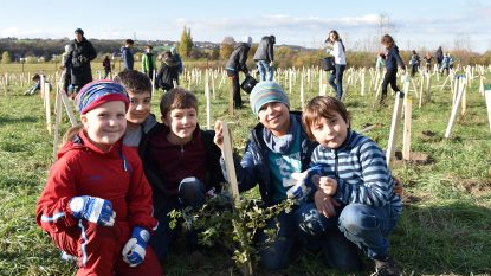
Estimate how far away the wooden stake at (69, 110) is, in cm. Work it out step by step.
Opposite edges: (61, 89), (75, 125)
Real size: about 39.1 cm
Apparent size = sqrt((75 - 61)^2 + (125 - 89)^2) = 39 px
Focal length: about 460 px
Depth = focal length * real size / apparent size = 460 * 39.1 / 39 = 461.2 cm
